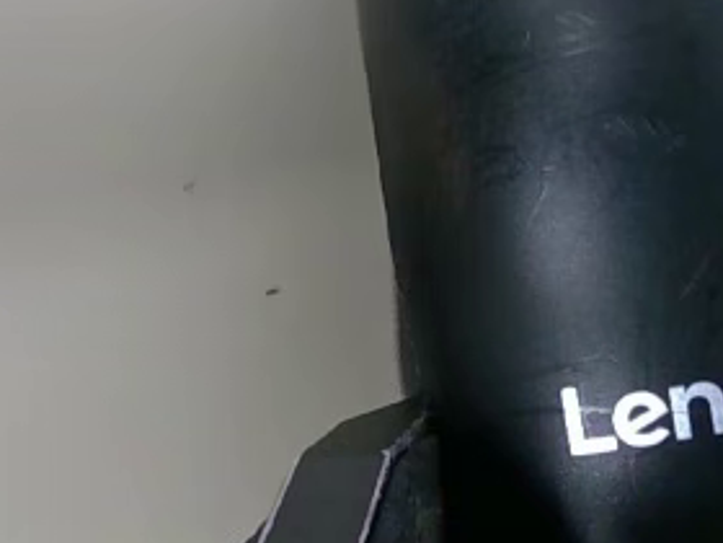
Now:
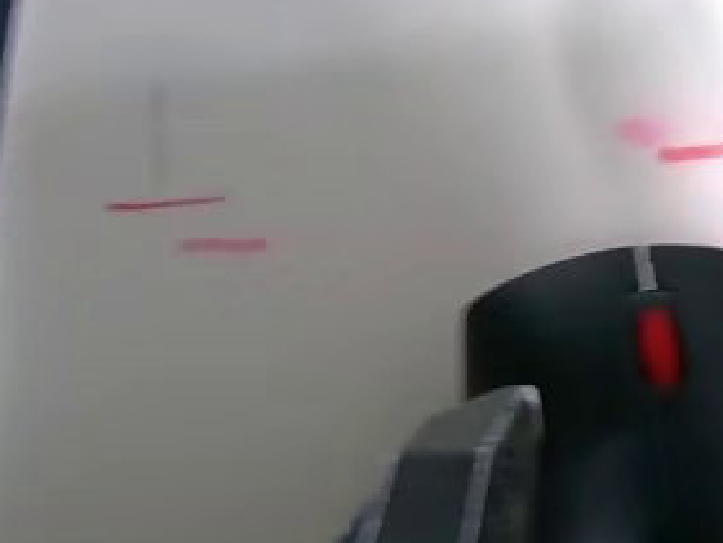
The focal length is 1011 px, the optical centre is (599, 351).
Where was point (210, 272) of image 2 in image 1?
out of view
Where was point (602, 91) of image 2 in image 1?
out of view
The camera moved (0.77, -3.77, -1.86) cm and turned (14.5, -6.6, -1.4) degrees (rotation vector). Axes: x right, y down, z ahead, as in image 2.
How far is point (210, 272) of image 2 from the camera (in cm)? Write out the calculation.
Same point in image 1: out of view, so can't triangulate
Estimated depth ≈ 18.0 cm
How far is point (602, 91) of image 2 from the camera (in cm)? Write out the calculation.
Same point in image 1: out of view, so can't triangulate
Estimated depth ≈ 19.2 cm
